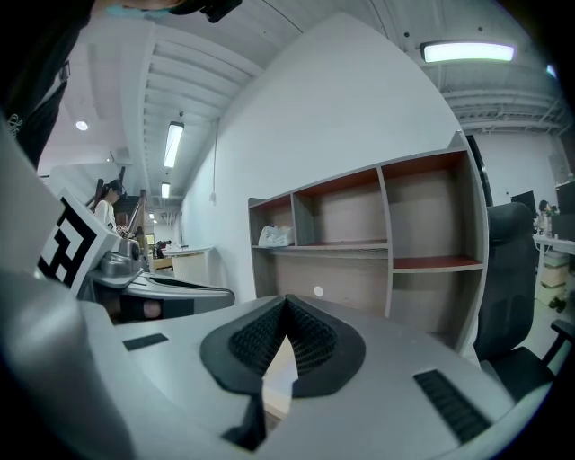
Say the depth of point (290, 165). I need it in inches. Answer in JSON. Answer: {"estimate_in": 27.0}
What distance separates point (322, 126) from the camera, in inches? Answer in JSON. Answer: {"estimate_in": 21.4}
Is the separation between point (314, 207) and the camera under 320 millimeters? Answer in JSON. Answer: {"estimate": false}
